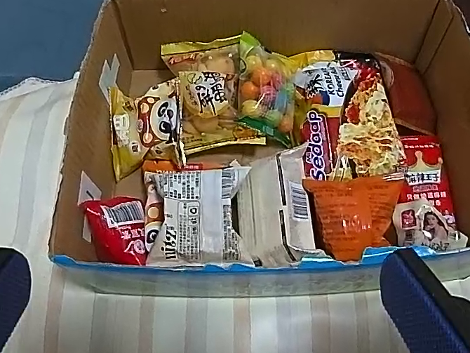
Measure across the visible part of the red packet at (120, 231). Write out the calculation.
Physical size: about 3.9 cm
Endpoints: (90, 234), (145, 229)
Size in the image = sqrt((145 - 90)^2 + (234 - 229)^2) = 55 px
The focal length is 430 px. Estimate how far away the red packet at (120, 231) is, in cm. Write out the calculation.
Distance = focal length * physical size / size in the image = 430 * 3.9 / 55 = 30.5 cm
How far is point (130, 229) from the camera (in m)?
0.29
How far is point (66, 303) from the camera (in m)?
0.30
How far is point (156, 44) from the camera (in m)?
0.40
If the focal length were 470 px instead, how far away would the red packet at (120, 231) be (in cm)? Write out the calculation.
Distance = focal length * physical size / size in the image = 470 * 3.9 / 55 = 33.3 cm
